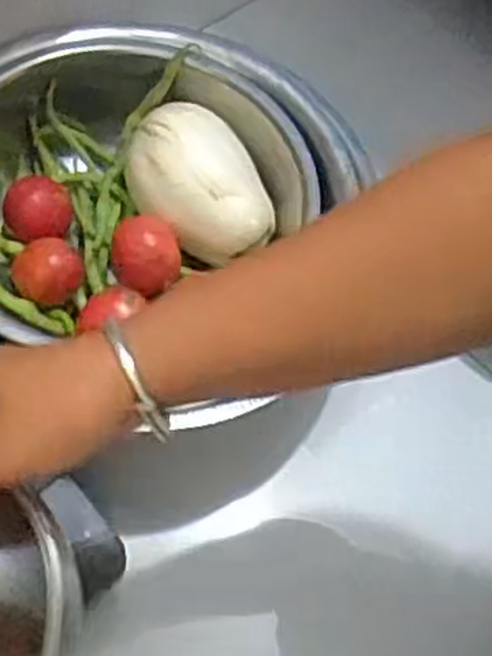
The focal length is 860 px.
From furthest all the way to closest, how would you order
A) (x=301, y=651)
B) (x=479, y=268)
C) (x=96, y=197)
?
1. (x=96, y=197)
2. (x=301, y=651)
3. (x=479, y=268)

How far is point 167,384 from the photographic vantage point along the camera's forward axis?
0.38 m

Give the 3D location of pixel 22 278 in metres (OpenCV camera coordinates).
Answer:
(-0.162, -0.036, 0.614)

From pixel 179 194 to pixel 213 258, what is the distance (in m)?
0.06

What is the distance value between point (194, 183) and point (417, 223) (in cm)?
30.1

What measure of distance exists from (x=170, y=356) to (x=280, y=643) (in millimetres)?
293

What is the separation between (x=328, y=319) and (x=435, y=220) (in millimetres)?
62

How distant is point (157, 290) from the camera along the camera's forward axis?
24.46 inches

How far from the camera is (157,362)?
375 mm

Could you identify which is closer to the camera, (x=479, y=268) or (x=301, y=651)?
(x=479, y=268)

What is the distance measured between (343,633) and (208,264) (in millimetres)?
264

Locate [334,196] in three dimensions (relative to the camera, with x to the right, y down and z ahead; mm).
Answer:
(68, -104, 668)

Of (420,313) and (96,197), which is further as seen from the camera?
(96,197)

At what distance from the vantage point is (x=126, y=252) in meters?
0.63

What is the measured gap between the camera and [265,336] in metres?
0.38

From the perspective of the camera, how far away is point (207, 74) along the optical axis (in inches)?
26.67

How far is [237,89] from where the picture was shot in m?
0.68

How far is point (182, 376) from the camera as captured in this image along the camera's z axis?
0.38 m

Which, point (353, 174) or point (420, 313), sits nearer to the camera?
point (420, 313)

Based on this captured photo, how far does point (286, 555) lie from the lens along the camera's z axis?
2.048 ft

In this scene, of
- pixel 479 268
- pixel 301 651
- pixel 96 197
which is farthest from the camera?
pixel 96 197

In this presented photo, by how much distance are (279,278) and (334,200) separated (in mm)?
305

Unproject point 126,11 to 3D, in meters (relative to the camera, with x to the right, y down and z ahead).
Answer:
(-0.140, -0.374, 0.965)
